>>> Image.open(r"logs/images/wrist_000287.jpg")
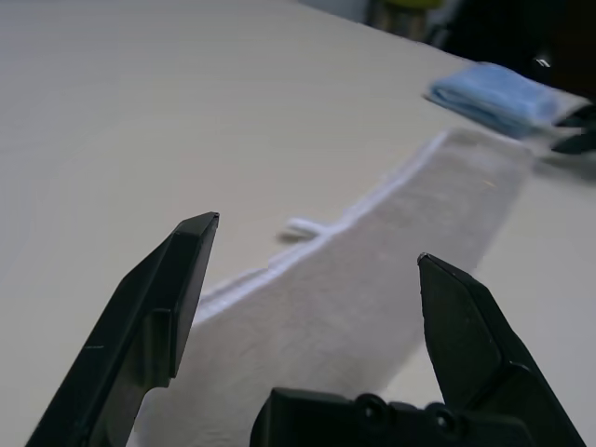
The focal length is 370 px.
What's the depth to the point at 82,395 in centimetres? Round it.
6

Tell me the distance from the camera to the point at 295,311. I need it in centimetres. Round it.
24

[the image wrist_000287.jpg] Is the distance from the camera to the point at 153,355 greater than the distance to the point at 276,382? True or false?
false

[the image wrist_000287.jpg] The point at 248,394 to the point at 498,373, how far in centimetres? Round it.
15

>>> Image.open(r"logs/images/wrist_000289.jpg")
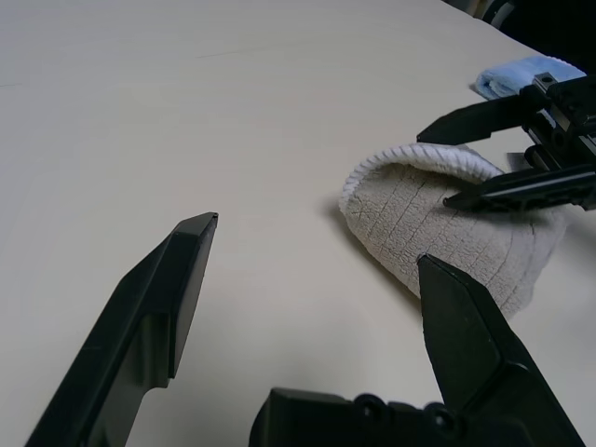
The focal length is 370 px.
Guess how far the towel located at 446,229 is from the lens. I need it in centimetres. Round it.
21

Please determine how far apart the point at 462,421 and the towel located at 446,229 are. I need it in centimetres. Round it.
16

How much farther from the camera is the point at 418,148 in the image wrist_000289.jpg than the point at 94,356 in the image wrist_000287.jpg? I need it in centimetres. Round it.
13

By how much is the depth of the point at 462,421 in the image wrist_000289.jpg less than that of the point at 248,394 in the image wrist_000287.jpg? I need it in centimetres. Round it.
14

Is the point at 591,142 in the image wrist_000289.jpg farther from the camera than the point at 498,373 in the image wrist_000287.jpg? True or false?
true

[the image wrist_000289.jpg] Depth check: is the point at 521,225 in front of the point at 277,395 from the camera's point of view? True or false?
false

